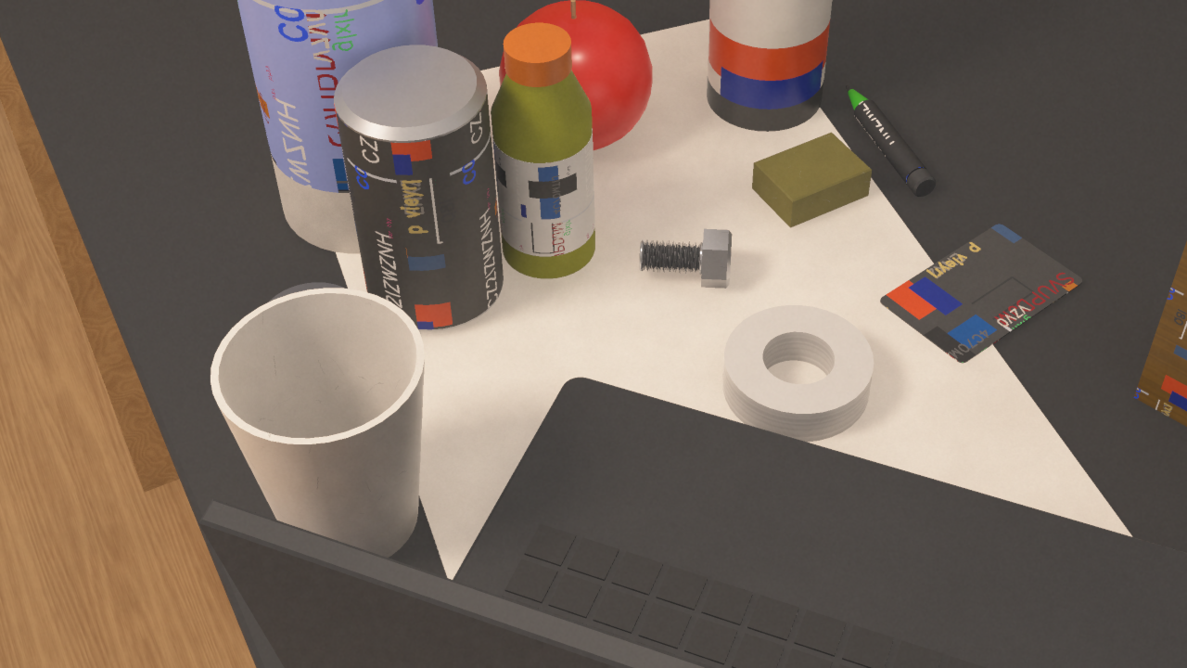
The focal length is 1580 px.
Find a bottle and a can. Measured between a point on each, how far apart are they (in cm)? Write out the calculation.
Bottle: at (543, 156), depth ~ 71.3 cm
Can: at (422, 183), depth ~ 67.5 cm
Difference across the image ~ 5.3 cm
Depth difference = 71.3 - 67.5 = 3.8 cm
Straight-line distance = sqrt(difference across the image**2 + depth difference**2) = sqrt(5.3**2 + 3.8**2) = 6.5 cm
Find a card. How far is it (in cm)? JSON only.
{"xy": [980, 292], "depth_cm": 75.4}
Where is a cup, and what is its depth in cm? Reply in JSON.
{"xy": [324, 391], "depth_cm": 66.0}
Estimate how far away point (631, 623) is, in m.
0.61
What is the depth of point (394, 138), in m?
0.66
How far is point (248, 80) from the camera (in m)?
0.89
